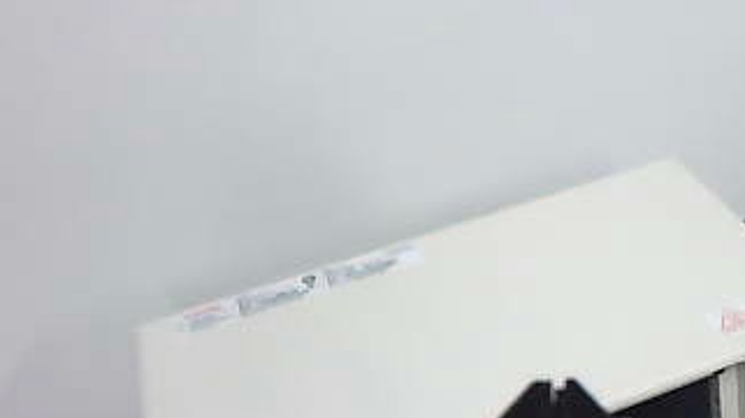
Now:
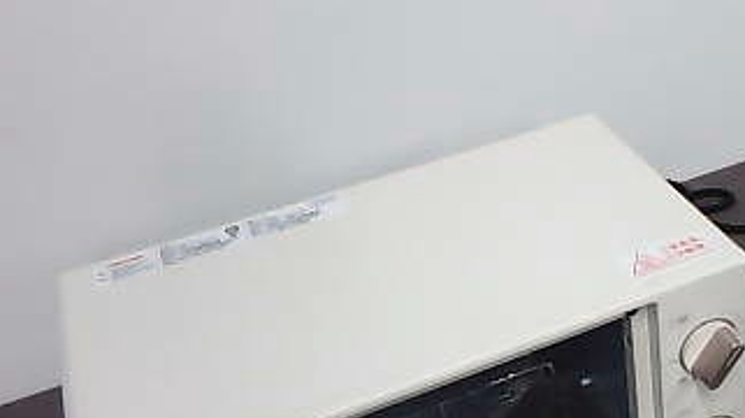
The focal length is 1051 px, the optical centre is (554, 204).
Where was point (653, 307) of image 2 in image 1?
[742, 366]
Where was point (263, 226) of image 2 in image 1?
[340, 276]
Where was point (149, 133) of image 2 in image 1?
[226, 179]
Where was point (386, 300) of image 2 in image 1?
[464, 357]
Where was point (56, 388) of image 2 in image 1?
out of view
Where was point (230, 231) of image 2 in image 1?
[307, 280]
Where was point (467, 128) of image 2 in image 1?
[541, 171]
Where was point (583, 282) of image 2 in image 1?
[668, 339]
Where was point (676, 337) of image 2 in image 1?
out of view
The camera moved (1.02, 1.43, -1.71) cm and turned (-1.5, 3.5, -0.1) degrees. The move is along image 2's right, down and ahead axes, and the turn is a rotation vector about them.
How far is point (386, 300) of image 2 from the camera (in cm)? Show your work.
In image 1: (464, 357)
Lens distortion: small
Corrected for the turn = (464, 357) rotated by (1.5, -3.5, 0.1) degrees = (399, 330)
Shift in y = 330 - 300 = 30 px
Pixels from centre = 330 - 204 = 126 px
Depth = (focal length · move down - pixels from centre · move ahead) / shift = (1051 · 1.43 - 126 · (-1.71)) / 30 = (1502.93 - (-215.46)) / 30 = 1718.39 / 30 = 57.3 cm
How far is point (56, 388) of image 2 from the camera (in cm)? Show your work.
In image 1: out of view, so can't triangulate
Estimated depth ≈ 86.1 cm
